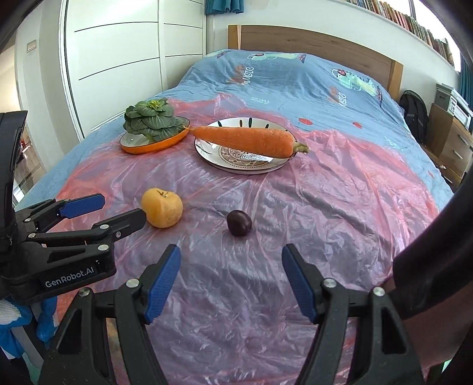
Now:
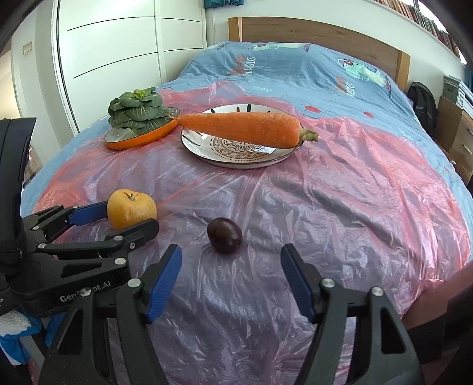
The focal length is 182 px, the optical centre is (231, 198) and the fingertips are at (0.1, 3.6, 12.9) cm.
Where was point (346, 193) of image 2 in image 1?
[328, 194]
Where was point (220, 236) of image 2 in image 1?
[237, 222]
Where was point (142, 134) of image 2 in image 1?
[158, 141]
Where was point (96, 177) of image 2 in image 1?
[120, 177]
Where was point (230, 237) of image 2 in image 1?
[244, 223]
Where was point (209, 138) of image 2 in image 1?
[217, 147]
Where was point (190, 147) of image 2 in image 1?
[204, 155]
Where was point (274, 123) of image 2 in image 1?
[273, 137]
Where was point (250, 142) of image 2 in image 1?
[253, 152]
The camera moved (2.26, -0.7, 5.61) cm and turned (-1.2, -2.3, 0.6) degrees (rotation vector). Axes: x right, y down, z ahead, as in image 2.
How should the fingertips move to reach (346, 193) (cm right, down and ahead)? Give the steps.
Same point in image 1: (328, 194)
Lens distortion: too large to triangulate
Estimated depth: about 16.7 cm
Right of the camera: about 12.4 cm
Down from the camera: about -0.5 cm
Offset = (right, down, depth) - fingertips = (12.4, -0.5, 16.7) - (0.1, 3.6, 12.9) = (12.3, -4.1, 3.8) cm
Between the fingers? no
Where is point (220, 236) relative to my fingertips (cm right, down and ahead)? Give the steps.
Same point in image 1: (237, 222)
Lens distortion: small
With the camera's turn undone = (237, 222) rotated by (1.2, 2.3, -0.6) degrees = (245, 218)
Parallax in x = 245 - 220 = 25 px
Pixels from centre = 245 - 231 = 14 px
Depth = (focal length * move right - pixels from centre * move ahead) / parallax = (182 * 2.26 - 14 * 5.61) / 25 = (411.32 - 78.54) / 25 = 332.78 / 25 = 13.3 cm
Right of the camera = (x - centre x) * depth / focal length = (220 - 231) * 13.3 / 182 = -0.8 cm
Down from the camera = (y - centre y) * depth / focal length = (236 - 198) * 13.3 / 182 = 2.8 cm
Offset = (right, down, depth) - fingertips = (-0.8, 2.8, 13.3) - (0.1, 3.6, 12.9) = (-0.9, -0.8, 0.4) cm
Between the fingers? maybe
